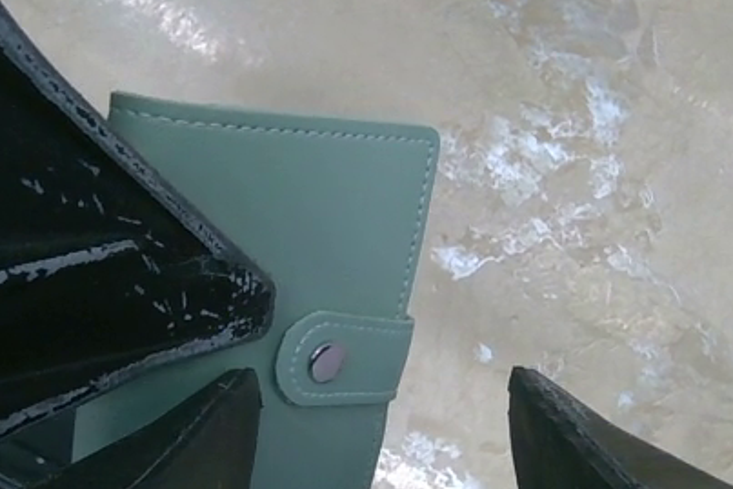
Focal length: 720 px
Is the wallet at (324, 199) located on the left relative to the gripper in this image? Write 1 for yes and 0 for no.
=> 1
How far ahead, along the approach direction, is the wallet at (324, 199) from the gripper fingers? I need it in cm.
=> Approx. 2.8 centimetres.
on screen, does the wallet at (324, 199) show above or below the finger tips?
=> Above.
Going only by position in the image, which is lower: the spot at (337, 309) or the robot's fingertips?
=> The robot's fingertips.
